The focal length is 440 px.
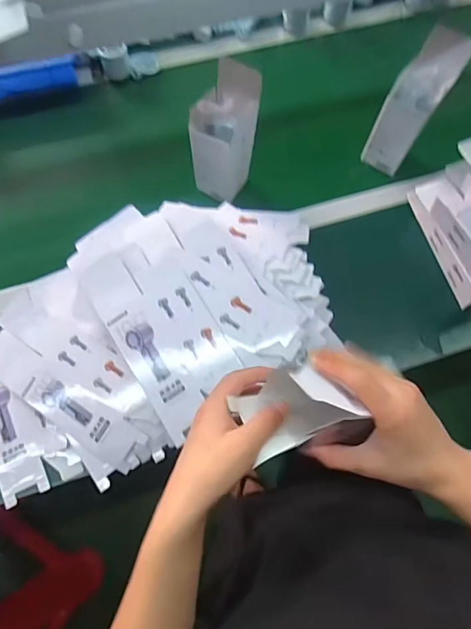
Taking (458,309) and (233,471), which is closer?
(233,471)

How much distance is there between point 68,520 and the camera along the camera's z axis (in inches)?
49.14

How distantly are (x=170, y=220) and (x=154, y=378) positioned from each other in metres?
0.25

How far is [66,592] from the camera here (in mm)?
1108

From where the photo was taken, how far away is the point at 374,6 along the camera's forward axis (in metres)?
0.94

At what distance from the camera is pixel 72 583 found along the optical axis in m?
1.12

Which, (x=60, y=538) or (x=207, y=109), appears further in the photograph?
(x=60, y=538)

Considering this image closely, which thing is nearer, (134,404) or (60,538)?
(134,404)

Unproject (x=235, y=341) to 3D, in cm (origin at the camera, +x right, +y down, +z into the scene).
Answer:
(0.0, 3.8, 61.9)

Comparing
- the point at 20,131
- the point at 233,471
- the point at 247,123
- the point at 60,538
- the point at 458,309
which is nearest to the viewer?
the point at 233,471

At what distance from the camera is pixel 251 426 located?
400 millimetres

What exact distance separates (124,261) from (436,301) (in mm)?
558

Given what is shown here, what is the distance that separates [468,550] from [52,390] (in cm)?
56.9

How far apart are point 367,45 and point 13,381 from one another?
0.93 m

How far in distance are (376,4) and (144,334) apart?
0.88 meters

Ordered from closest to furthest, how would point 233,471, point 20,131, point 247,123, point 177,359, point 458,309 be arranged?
point 233,471 → point 177,359 → point 247,123 → point 458,309 → point 20,131

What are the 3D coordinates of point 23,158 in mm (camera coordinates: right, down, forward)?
(-449, -329, 927)

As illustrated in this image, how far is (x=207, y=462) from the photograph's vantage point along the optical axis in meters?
0.38

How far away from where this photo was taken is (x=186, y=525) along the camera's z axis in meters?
0.37

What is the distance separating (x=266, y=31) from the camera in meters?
0.92

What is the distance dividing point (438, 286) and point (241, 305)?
0.40 meters

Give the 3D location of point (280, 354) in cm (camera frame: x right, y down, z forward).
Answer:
(6.4, 5.8, 62.5)

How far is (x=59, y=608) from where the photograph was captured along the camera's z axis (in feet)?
3.58
